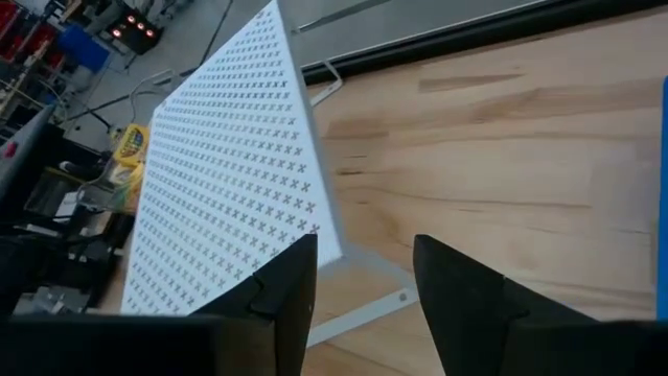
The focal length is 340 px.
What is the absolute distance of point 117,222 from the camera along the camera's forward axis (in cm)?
67.1

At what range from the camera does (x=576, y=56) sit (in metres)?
0.297

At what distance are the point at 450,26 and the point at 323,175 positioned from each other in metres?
0.277

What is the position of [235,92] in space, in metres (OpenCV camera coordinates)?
(-0.096, -0.093, 0.332)

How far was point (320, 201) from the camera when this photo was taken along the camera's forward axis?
205 mm

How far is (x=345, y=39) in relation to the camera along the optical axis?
6.516 ft

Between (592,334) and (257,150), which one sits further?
(257,150)

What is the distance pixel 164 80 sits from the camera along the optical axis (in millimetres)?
3755

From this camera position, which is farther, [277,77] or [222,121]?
[222,121]

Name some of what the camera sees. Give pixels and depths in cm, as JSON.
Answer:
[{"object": "big white perforated box", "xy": [224, 179], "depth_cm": 28.0}]

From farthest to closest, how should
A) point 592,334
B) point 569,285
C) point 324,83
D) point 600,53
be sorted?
point 324,83 > point 600,53 > point 569,285 > point 592,334

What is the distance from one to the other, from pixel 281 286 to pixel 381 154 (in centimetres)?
32.2

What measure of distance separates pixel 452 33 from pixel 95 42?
242.61 inches

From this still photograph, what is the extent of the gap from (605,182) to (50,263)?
76.7 cm

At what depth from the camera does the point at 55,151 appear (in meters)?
0.989

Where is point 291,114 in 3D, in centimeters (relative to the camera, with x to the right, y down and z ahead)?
(-3.3, -5.7, 26.2)

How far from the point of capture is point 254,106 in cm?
30.0

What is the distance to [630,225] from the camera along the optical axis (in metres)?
0.228
